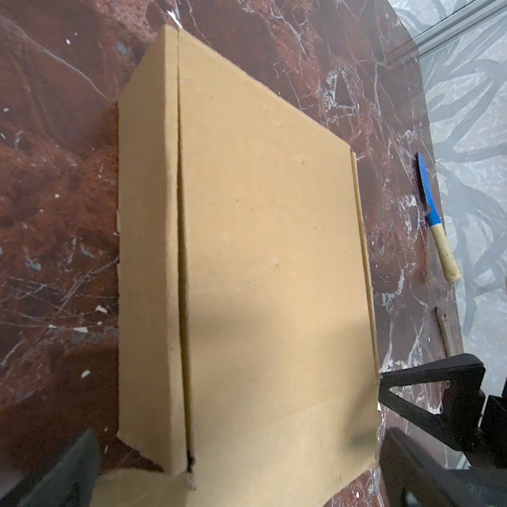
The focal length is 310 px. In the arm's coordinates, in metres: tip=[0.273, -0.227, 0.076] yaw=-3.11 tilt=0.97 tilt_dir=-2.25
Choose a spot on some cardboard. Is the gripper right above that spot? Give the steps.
Cardboard: at (248, 368)
Going straight down, the gripper lands at: (202, 437)
Gap right in the picture ~ 0.023 m
Gap up in the picture ~ 0.020 m
Picture right, in the arm's axes = (cos(yaw), sin(yaw)) = (cos(-3.11), sin(-3.11)) = (-1.000, -0.032)
Picture up, in the arm's axes = (-sin(yaw), cos(yaw)) = (0.032, -1.000)
Move = gap right * picture right + gap up * picture up = 0.023 * (-1.000, -0.032) + 0.020 * (0.032, -1.000) = (-0.022, -0.021) m
Goal = tip + move = (0.273, -0.227) + (-0.022, -0.021) = (0.251, -0.248) m
Distance to move = sqrt((-0.022)**2 + (-0.021)**2) = 0.030 m
Lined up (within 0.02 m)? 0.030 >= 0.02, so no
